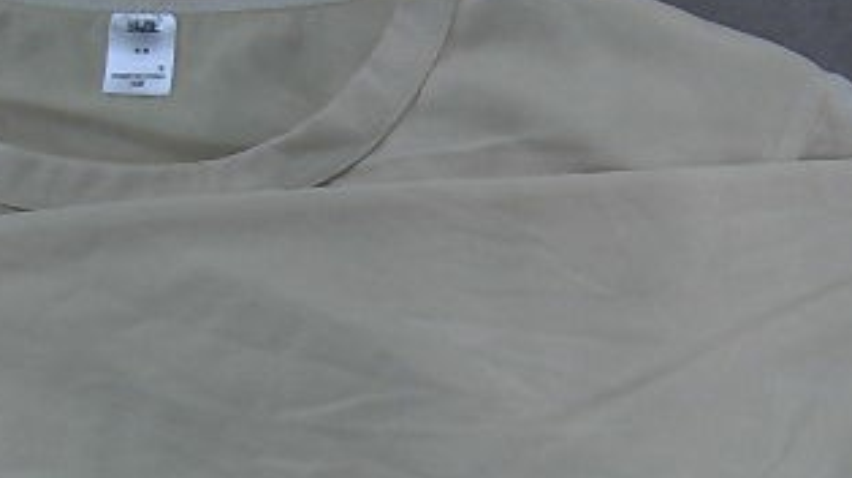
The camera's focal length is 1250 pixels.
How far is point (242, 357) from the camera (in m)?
0.364
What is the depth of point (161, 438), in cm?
36.1
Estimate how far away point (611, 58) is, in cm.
36.7
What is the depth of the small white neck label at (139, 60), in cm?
38.6
